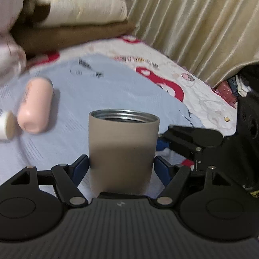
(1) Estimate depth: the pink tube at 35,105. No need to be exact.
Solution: 8 in, roughly.
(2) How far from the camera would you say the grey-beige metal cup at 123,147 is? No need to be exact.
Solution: The grey-beige metal cup at 123,147 sits about 5 in away.
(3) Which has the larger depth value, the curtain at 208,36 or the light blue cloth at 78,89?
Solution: The more distant is the curtain.
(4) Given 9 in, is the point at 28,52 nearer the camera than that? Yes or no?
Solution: No.
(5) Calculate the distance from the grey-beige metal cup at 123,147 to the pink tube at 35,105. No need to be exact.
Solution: Roughly 7 in.
